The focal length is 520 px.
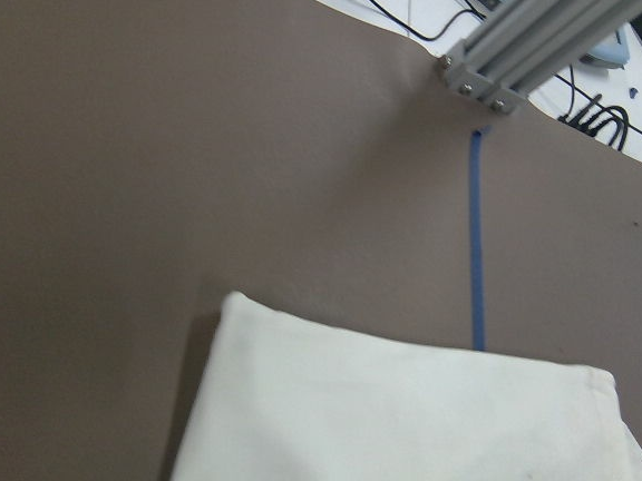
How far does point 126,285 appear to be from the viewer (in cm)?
23.8

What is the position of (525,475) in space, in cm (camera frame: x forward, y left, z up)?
(30.0, -11.9, -13.7)

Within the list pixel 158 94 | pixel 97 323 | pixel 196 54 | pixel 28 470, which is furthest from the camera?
pixel 196 54

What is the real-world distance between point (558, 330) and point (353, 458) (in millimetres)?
187

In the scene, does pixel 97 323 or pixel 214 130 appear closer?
pixel 97 323

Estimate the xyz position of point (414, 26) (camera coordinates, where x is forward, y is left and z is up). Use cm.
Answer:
(58.3, -10.5, 24.3)

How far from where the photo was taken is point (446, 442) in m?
0.285

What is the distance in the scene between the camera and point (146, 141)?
0.268 metres

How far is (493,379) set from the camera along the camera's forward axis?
12.44 inches

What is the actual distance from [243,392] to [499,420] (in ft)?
0.525

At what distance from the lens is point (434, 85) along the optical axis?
39.3cm

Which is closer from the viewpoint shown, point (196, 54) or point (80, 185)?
point (80, 185)

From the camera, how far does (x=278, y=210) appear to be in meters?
0.290

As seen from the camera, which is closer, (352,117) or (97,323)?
(97,323)

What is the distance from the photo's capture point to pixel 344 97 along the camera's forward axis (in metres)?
0.345

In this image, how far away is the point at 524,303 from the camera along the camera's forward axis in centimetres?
35.3

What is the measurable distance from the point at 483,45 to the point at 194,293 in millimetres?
260

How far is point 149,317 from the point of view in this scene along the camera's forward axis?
23.8 cm

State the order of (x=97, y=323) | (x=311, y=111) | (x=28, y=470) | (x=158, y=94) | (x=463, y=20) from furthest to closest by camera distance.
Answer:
(x=463, y=20) > (x=311, y=111) > (x=158, y=94) > (x=97, y=323) > (x=28, y=470)

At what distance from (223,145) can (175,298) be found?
3.64 inches

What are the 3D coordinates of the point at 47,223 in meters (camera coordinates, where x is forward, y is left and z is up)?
(0.232, 0.122, 0.008)

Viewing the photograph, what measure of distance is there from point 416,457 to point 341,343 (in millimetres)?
71

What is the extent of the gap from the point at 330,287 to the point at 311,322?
24 mm
